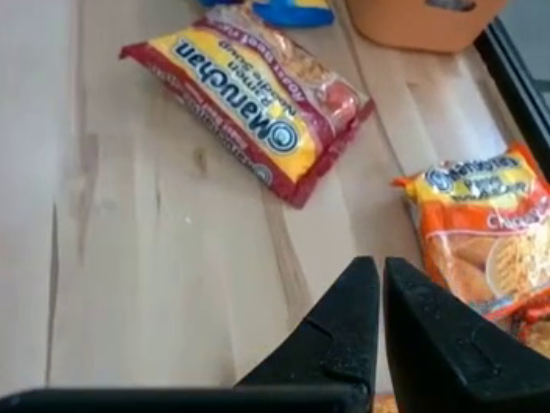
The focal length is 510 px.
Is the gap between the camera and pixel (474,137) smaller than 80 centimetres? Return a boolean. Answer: True
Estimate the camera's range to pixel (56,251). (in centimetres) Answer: 28.6 centimetres.
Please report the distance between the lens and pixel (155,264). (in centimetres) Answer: 29.3 centimetres.
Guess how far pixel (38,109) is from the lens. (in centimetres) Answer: 33.4 centimetres.
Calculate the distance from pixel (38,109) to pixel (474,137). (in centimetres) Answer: 31.6 centimetres.
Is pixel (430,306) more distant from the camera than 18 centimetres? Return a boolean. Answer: False
